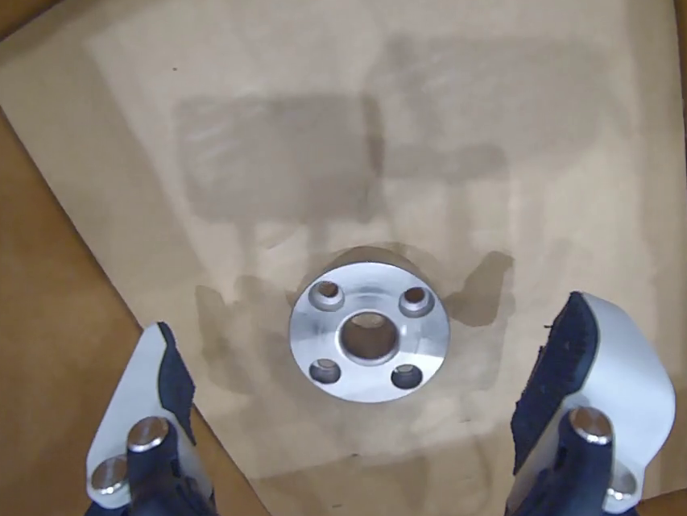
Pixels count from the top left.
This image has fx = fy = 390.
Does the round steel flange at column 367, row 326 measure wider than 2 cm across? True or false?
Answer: true
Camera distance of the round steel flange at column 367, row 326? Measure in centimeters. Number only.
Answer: 14.3
